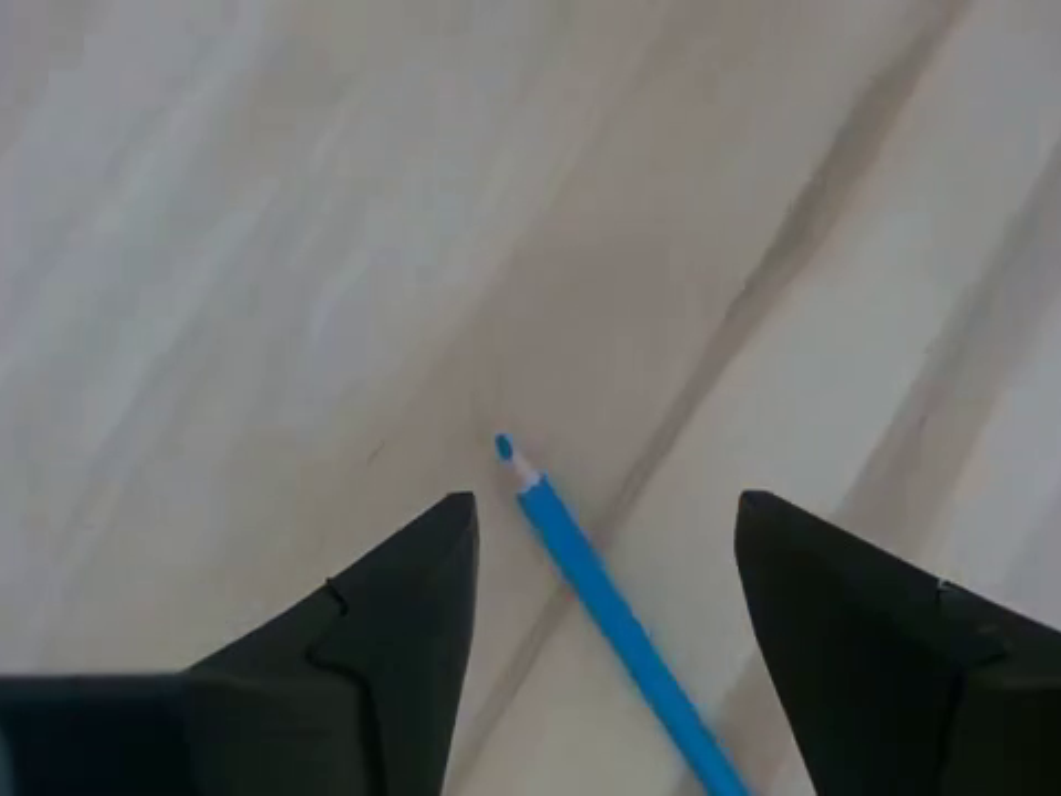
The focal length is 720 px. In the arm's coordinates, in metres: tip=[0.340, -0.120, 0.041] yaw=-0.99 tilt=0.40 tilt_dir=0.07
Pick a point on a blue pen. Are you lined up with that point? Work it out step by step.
Blue pen: at (560, 533)
Where the gripper would land: (554, 494)
Gap right in the image ≈ 0.002 m
Gap up in the image ≈ -0.008 m
Image right, in the arm's axes = (cos(yaw), sin(yaw)) = (cos(-0.99), sin(-0.99)) = (0.549, -0.836)
Image up, in the arm's axes = (-sin(yaw), cos(yaw)) = (0.836, 0.549)
Move = gap right · image right + gap up · image up = 0.002 · (0.549, -0.836) + (-0.008) · (0.836, 0.549) = (-0.006, -0.006) m
New position = tip + move = (0.340, -0.120) + (-0.006, -0.006) = (0.334, -0.126) m
Length of the move = √((-0.006)² + (-0.006)²) = 0.008 m
Lined up (within 0.02 m)? 0.008 < 0.02, so yes
